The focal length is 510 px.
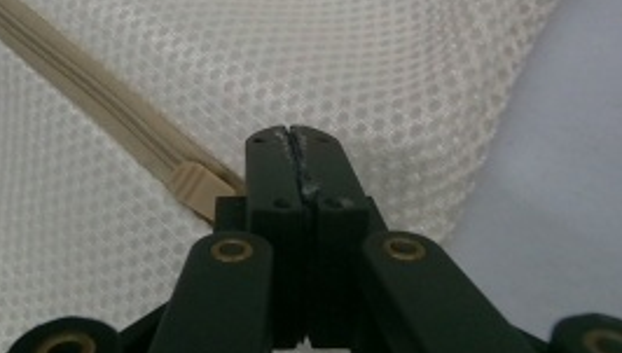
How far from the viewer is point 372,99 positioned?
10.4cm

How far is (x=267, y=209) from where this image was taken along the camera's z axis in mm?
75

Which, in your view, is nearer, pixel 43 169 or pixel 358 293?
pixel 358 293

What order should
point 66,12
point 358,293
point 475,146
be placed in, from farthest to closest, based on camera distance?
point 66,12 > point 475,146 > point 358,293

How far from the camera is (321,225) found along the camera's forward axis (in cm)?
7.5

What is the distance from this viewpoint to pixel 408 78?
10.8 cm

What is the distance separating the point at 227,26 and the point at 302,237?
0.079m

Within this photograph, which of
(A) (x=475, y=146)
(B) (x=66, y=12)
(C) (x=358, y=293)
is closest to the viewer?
(C) (x=358, y=293)

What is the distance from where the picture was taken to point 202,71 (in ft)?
0.366

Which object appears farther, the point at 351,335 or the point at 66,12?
the point at 66,12

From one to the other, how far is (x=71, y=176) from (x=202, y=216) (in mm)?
43

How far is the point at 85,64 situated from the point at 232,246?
8.0 cm

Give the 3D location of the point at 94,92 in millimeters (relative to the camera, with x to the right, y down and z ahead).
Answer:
(-54, -21, 121)

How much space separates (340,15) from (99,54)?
0.067m

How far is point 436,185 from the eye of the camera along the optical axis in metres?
0.102

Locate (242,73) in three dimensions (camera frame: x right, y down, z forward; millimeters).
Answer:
(-15, -22, 109)

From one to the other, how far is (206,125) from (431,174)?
0.159 ft

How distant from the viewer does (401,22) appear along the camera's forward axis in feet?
0.428

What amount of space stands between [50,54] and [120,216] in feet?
0.168

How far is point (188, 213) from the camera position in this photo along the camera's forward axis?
10.8cm

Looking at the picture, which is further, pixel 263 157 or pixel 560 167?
pixel 560 167

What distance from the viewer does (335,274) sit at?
0.077 m

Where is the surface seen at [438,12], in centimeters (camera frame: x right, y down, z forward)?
(2.9, -3.8, 12.1)
